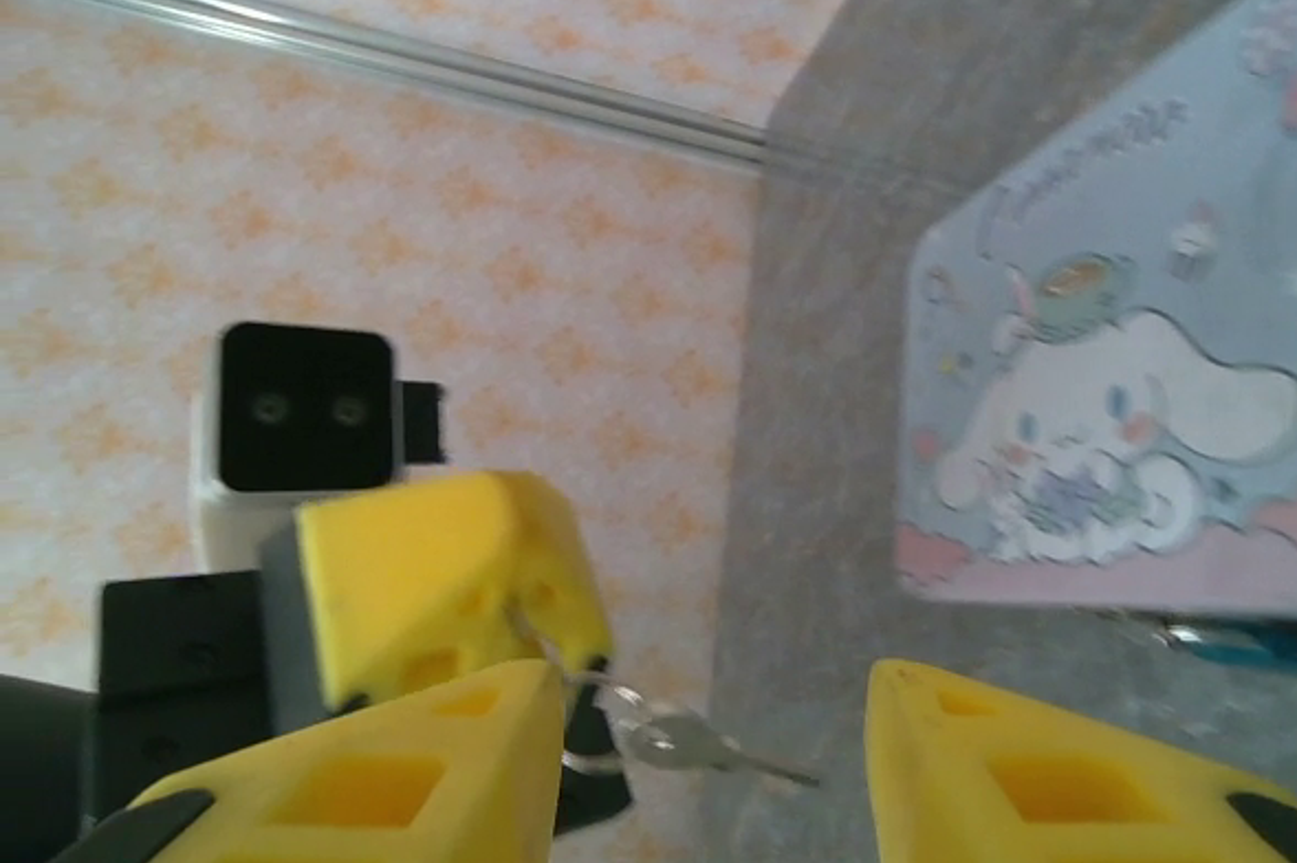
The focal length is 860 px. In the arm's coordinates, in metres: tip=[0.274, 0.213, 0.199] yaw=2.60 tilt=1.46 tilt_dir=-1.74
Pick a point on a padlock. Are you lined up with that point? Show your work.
Padlock: at (1254, 641)
Going straight down, the gripper lands: right of the image
Gap right in the image ≈ -0.062 m
Gap up in the image ≈ 0.055 m
Image right, in the arm's axes = (cos(yaw), sin(yaw)) = (cos(2.60), sin(2.60)) = (-0.857, 0.516)
Image up, in the arm's axes = (-sin(yaw), cos(yaw)) = (-0.516, -0.857)
Move = gap right · image right + gap up · image up = -0.062 · (-0.857, 0.516) + 0.055 · (-0.516, -0.857) = (0.025, -0.079) m
Goal = tip + move = (0.274, 0.213) + (0.025, -0.079) = (0.299, 0.134) m
Distance to move = √(0.025² + (-0.079)²) = 0.083 m
Lined up (within 0.02 m)? 0.083 ≥ 0.02, so no
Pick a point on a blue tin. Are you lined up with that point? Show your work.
Blue tin: at (1143, 417)
Going straight down, the gripper lands: right of the image
Gap right in the image ≈ -0.026 m
Gap up in the image ≈ 0.086 m
Image right, in the arm's axes = (cos(yaw), sin(yaw)) = (cos(2.60), sin(2.60)) = (-0.857, 0.516)
Image up, in the arm's axes = (-sin(yaw), cos(yaw)) = (-0.516, -0.857)
Move = gap right · image right + gap up · image up = -0.026 · (-0.857, 0.516) + 0.086 · (-0.516, -0.857) = (-0.022, -0.087) m
Goal = tip + move = (0.274, 0.213) + (-0.022, -0.087) = (0.252, 0.126) m
Distance to move = √((-0.022)² + (-0.087)²) = 0.090 m
Lined up (within 0.02 m)? 0.090 ≥ 0.02, so no
